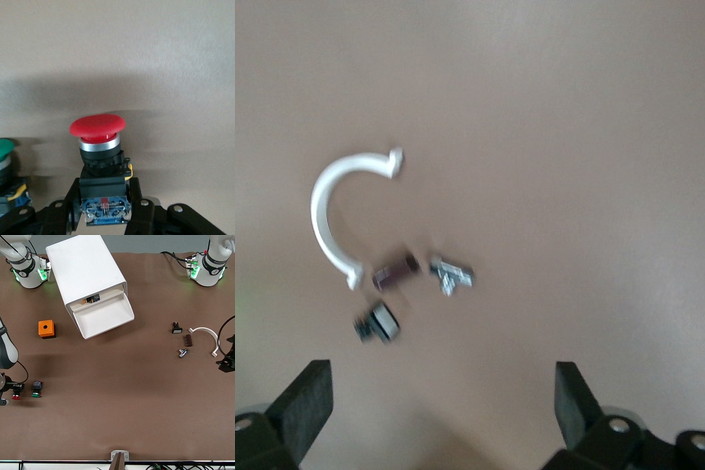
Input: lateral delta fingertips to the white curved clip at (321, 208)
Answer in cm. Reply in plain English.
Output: For the white curved clip at (321, 208): 18.8 centimetres left.
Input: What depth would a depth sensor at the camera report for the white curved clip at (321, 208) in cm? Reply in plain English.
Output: Roughly 51.1 centimetres.
